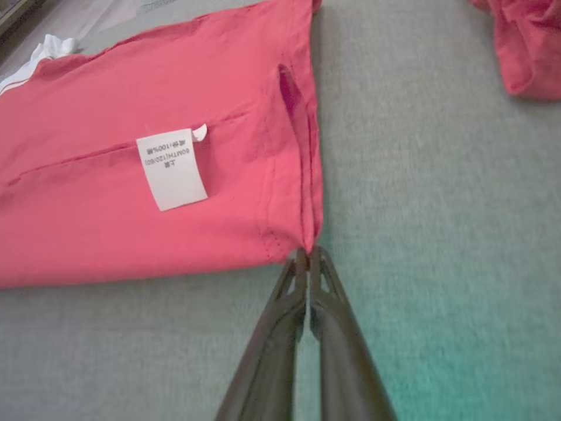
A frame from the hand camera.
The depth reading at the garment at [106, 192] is 177 millimeters.
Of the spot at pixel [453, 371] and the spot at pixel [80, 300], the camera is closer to the spot at pixel [453, 371].
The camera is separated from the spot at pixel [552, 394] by 79 millimeters.
